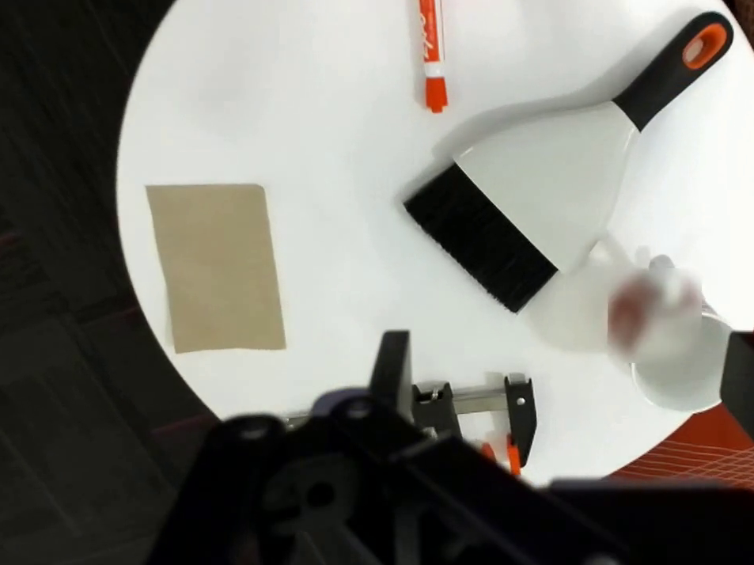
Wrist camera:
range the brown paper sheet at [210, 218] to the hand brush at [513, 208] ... 27 centimeters
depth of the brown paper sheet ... 52 centimeters
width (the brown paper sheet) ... 10 centimeters
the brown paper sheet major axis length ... 16 centimeters
